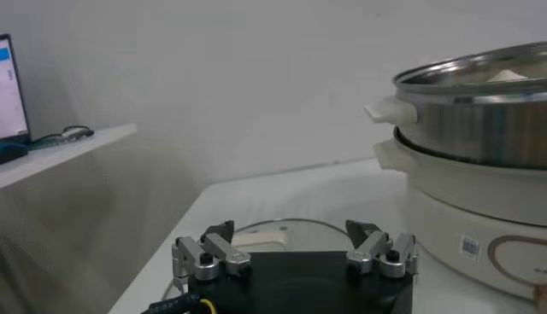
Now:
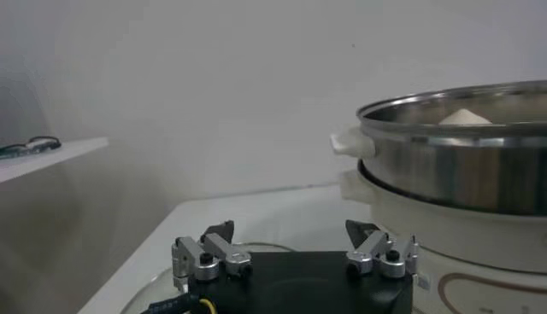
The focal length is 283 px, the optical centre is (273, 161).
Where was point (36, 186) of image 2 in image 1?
[71, 175]
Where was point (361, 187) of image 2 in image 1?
[399, 155]
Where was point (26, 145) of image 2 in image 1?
[61, 134]
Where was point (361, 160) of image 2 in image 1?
[397, 130]
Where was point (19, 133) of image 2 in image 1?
[51, 125]
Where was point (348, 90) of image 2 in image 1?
[373, 61]
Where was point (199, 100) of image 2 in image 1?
[222, 81]
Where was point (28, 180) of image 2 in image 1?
[64, 169]
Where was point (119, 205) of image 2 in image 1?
[149, 190]
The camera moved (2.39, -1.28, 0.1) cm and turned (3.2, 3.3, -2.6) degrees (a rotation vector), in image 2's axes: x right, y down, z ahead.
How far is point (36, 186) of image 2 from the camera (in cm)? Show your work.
In image 1: (71, 175)
Lens distortion: small
Without the rotation = (71, 175) rotated by (-3.2, -3.3, 2.6) degrees = (44, 182)
Shift in x = 44 - 36 = 8 px, too small to triangulate
Depth ~ 79.0 cm
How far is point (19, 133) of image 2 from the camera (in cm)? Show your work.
In image 1: (51, 125)
Lens distortion: small
Without the rotation = (51, 125) rotated by (-3.2, -3.3, 2.6) degrees = (27, 129)
Shift in x = 27 - 19 = 8 px, too small to triangulate
Depth ~ 74.7 cm
